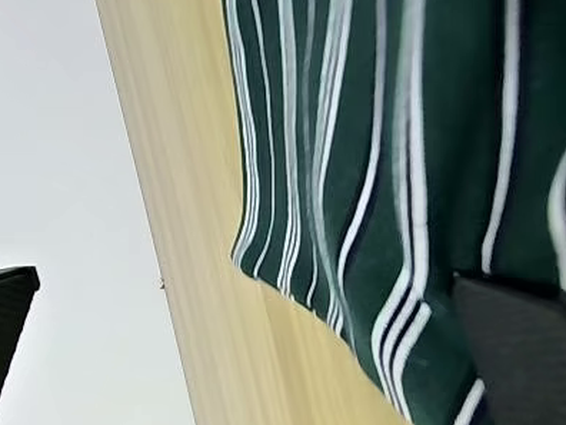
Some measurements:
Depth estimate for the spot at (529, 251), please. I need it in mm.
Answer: 84
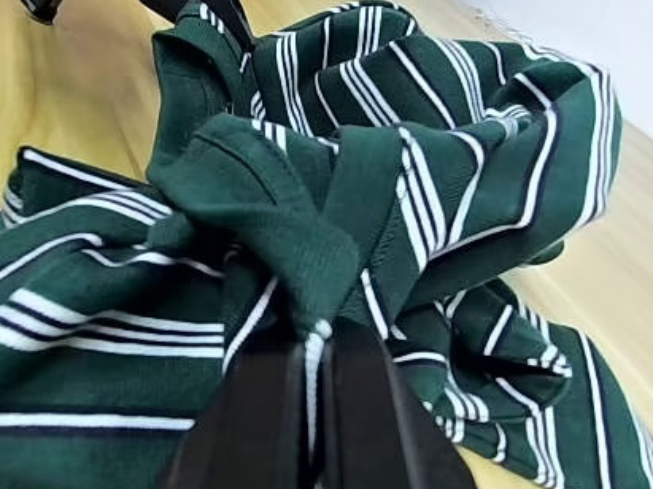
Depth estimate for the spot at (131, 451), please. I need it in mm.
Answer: 93
